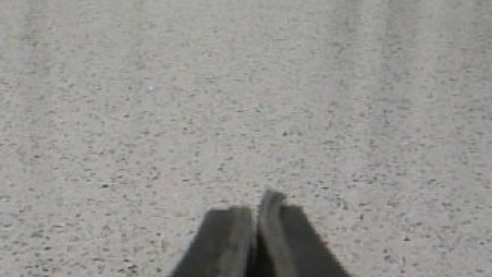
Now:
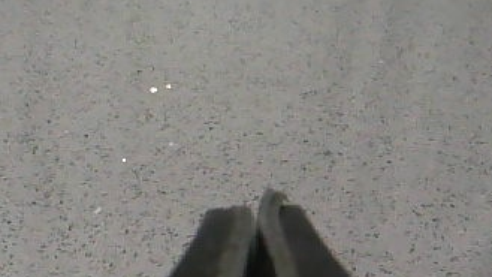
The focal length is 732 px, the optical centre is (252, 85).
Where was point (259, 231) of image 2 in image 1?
on the gripper
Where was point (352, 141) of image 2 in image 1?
[362, 39]
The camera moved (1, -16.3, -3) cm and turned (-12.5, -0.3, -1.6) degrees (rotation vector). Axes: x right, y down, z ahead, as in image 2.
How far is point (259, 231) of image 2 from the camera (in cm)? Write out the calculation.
Same point in image 1: it moves with the camera, so can't triangulate
Depth ≈ 10.8 cm
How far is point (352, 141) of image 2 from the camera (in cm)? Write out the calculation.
Same point in image 1: (362, 39)
Lens distortion: small
Corrected for the turn = (362, 39) rotated by (12.5, 0.3, 1.6) degrees = (374, -123)
Disparity in y = -123 − 141 = -264 px
Pixels from centre = -123 − 85 = -208 px
Depth = (focal length × move down − pixels from centre × move ahead) ÷ disparity = (732 × (-16.3) − (-208) × (-3)) ÷ (-264) = (-11931.6 − 624) ÷ (-264) = -12555.6 ÷ (-264) = 47.6 cm
